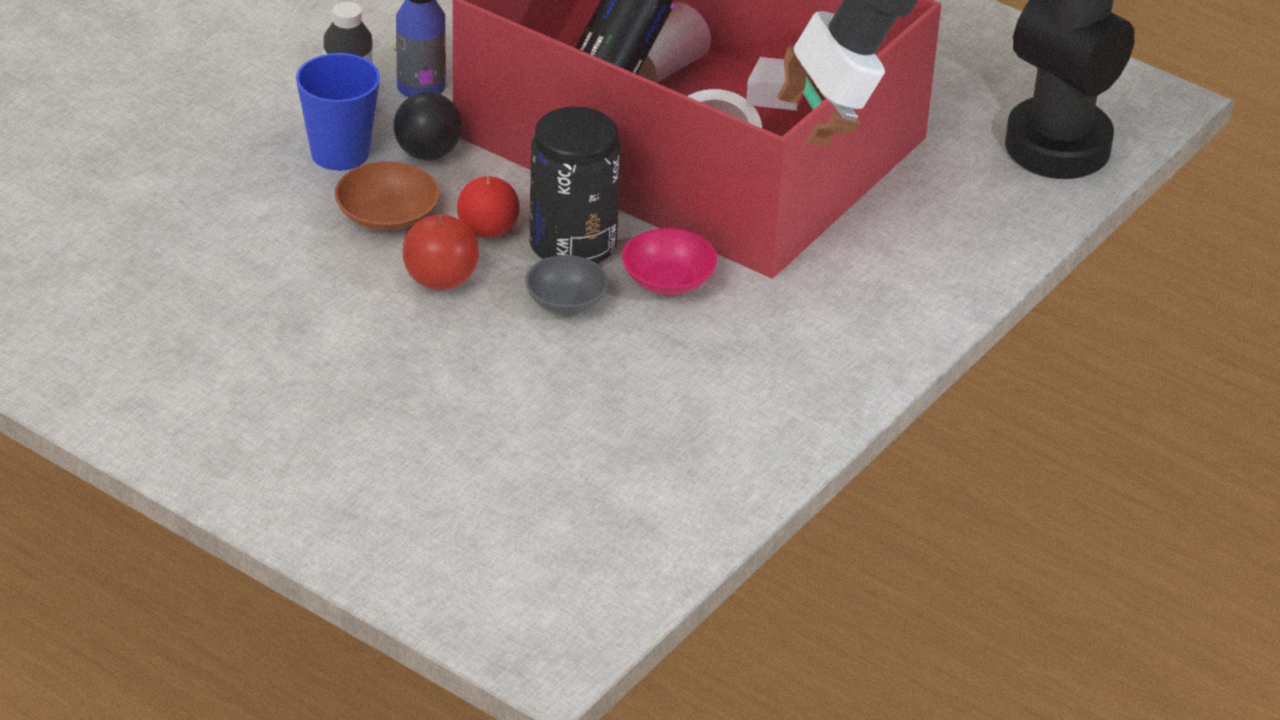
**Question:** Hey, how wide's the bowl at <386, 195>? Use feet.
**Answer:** 0.3 ft

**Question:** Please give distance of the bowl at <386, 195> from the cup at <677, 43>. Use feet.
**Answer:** 1.2 ft

